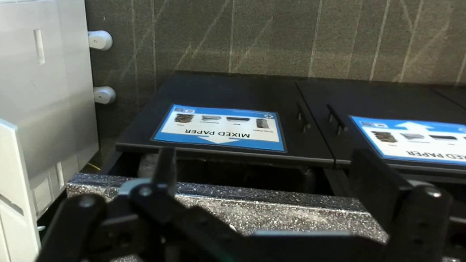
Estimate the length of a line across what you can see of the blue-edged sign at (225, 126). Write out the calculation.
Physical size ≈ 28.1 cm
Opposite edges: (163, 122), (280, 131)
Size in pixels = √((280 - 163)² + (131 - 122)²) = 117 px
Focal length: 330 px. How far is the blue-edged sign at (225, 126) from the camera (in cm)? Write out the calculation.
Distance = focal length · physical size / size in pixels = 330 · 28.1 / 117 = 79.3 cm
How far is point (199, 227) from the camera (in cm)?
8.8
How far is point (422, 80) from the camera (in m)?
1.234
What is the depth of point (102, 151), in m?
1.521
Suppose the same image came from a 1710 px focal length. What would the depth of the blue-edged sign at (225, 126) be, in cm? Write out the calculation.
Distance = focal length · physical size / size in pixels = 1710 · 28.1 / 117 = 410.7 cm
